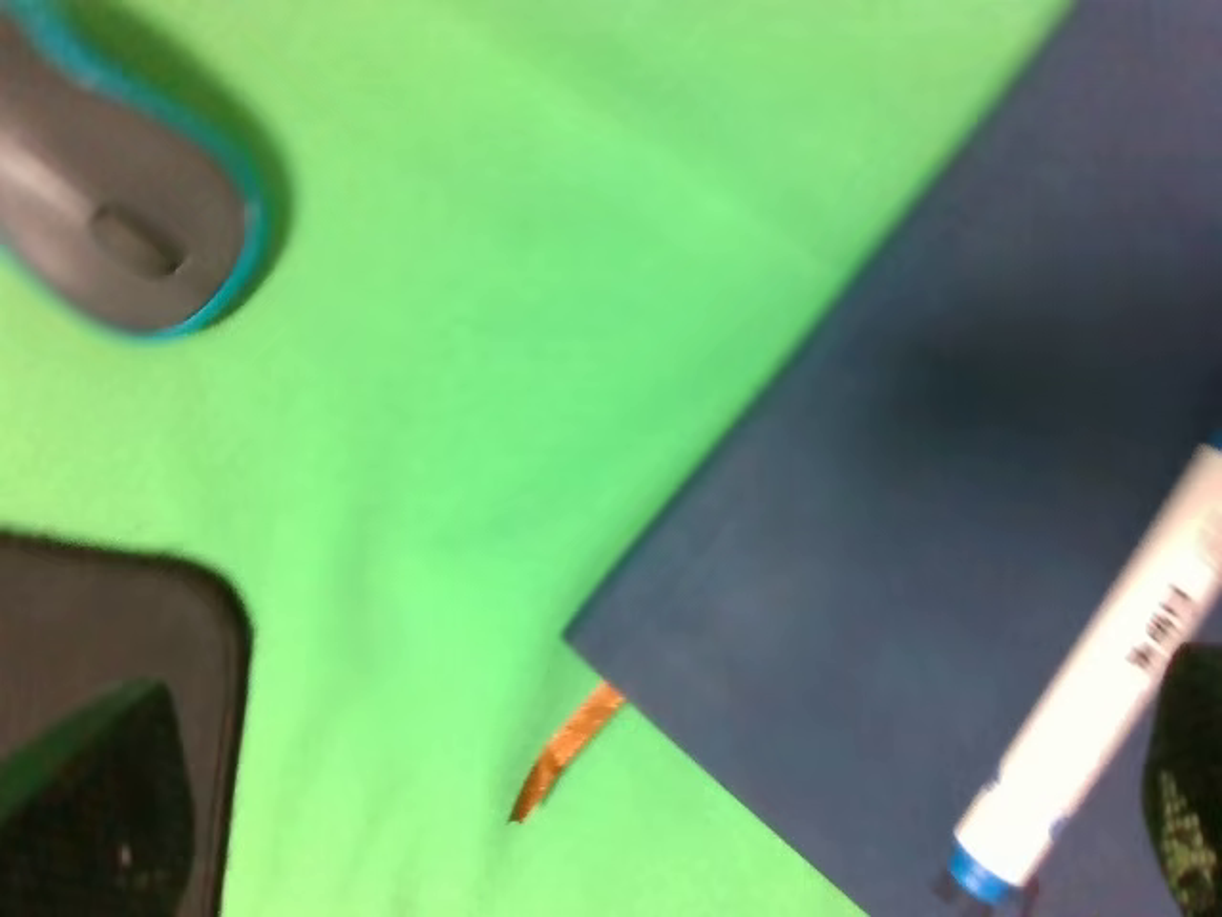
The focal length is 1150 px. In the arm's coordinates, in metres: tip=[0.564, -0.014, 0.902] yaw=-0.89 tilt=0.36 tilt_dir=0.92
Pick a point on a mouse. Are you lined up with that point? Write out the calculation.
Mouse: pixel (134, 209)
Where the gripper would land: (691, 555)
Gap right in the image ≈ -0.124 m
Gap up in the image ≈ 0.081 m
Image right, in the arm's axes = (cos(yaw), sin(yaw)) = (cos(-0.89), sin(-0.89)) = (0.629, -0.777)
Image up, in the arm's axes = (-sin(yaw), cos(yaw)) = (0.777, 0.629)
Move = gap right × image right + gap up × image up = -0.124 × (0.629, -0.777) + 0.081 × (0.777, 0.629) = (-0.015, 0.147) m
New position = tip + move = (0.564, -0.014) + (-0.015, 0.147) = (0.549, 0.133) m
Length of the move = √((-0.015)² + 0.147²) = 0.148 m
Lined up (within 0.02 m)? 0.148 ≥ 0.02, so no
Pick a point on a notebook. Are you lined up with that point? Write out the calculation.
Notebook: pixel (846, 612)
Where the gripper would land: (691, 555)
Gap right in the image ≈ 0.036 m
Gap up in the image ≈ -0.013 m
Image right, in the arm's axes = (cos(yaw), sin(yaw)) = (cos(-0.89), sin(-0.89)) = (0.629, -0.777)
Image up, in the arm's axes = (-sin(yaw), cos(yaw)) = (0.777, 0.629)
Move = gap right × image right + gap up × image up = 0.036 × (0.629, -0.777) + (-0.013) × (0.777, 0.629) = (0.013, -0.036) m
New position = tip + move = (0.564, -0.014) + (0.013, -0.036) = (0.577, -0.050) m
Length of the move = √(0.013² + (-0.036)²) = 0.038 m
Lined up (within 0.02 m)? 0.038 ≥ 0.02, so no
